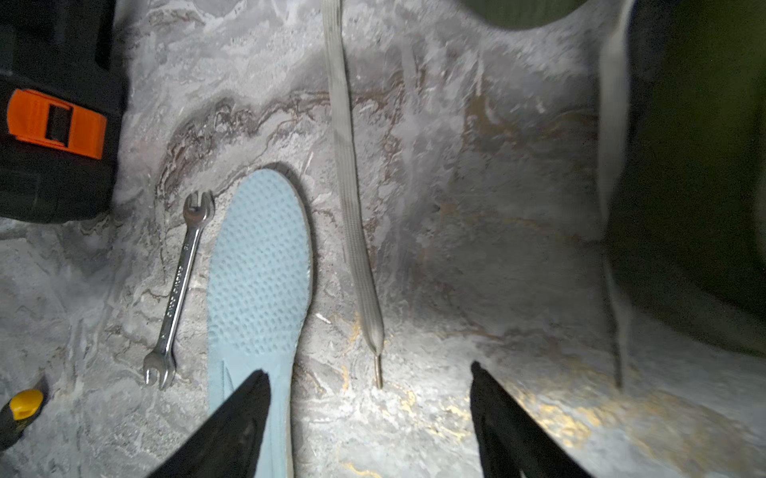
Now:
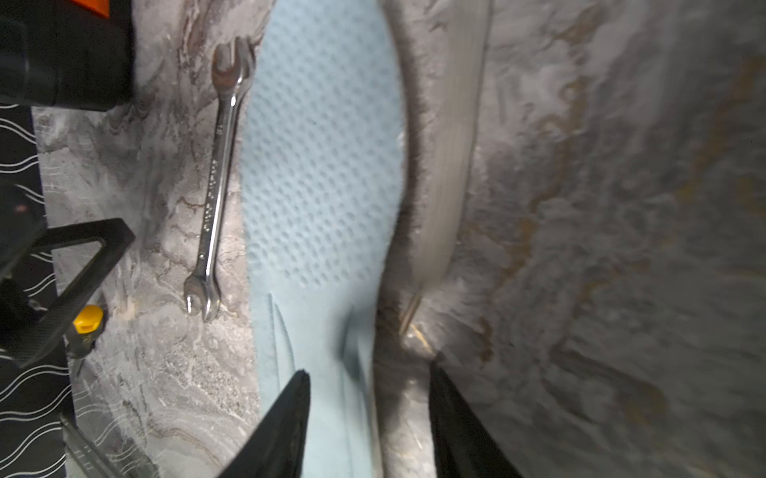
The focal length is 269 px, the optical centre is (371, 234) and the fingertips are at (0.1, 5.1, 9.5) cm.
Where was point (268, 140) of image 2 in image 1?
[230, 257]
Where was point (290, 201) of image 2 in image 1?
[242, 297]
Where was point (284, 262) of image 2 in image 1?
[235, 338]
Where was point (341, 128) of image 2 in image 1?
[277, 258]
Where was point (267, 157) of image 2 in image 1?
[229, 267]
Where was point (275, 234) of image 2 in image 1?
[230, 319]
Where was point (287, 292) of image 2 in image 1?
[235, 359]
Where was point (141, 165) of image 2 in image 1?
[110, 262]
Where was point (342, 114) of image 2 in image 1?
[278, 250]
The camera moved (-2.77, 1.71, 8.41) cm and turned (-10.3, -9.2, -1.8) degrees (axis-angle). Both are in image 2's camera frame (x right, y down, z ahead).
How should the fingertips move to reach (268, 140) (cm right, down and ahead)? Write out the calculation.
Same point in image 1: (230, 257)
Lens distortion: small, but non-square pixels can throw off triangulation
Estimated depth ≈ 11.8 cm
Right of the camera ≈ -4.5 cm
Down from the camera ≈ -3.8 cm
Offset = (right, down, depth) − fingertips = (-4.5, -3.8, 11.8) − (0.1, 5.1, 9.5) = (-4.6, -8.9, 2.3) cm
If I closed now, would that point be between the fingertips? no
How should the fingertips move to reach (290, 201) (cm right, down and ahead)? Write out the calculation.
Same point in image 1: (242, 297)
Lens distortion: small, but non-square pixels can throw off triangulation
Estimated depth ≈ 11.4 cm
Right of the camera = (x − centre x) × depth ÷ focal length = (290 − 371) × 11.4 ÷ 269 = -3.4 cm
Down from the camera = (y − centre y) × depth ÷ focal length = (201 − 234) × 11.4 ÷ 269 = -1.4 cm
Offset = (right, down, depth) − fingertips = (-3.4, -1.4, 11.4) − (0.1, 5.1, 9.5) = (-3.5, -6.5, 1.9) cm
If I closed now, would that point be between the fingertips? no
